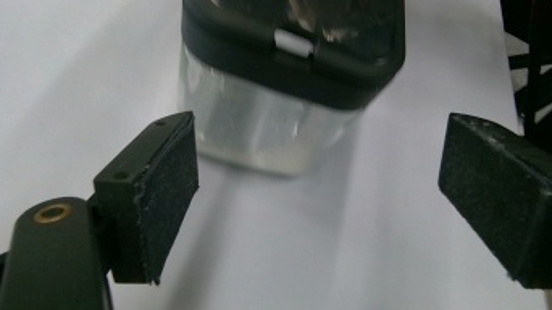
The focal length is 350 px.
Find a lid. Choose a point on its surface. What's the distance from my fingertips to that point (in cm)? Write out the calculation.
Where the fingertips would meet: pixel (315, 135), depth ≈ 11.2 cm
Lid: pixel (294, 10), depth ≈ 11.0 cm
Forward = object depth − fingertip depth = 11.0 − 11.2 = -0.2 cm
Right of the fingertips ≈ -0.7 cm
Down from the fingertips ≈ -3.9 cm
Distance = √(forward² + right² + down²) = √((-0.2)² + (-0.7)² + (-3.9)²) = 4.0 cm
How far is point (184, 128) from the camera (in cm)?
9.3
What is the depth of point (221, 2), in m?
0.104
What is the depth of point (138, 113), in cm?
17.1
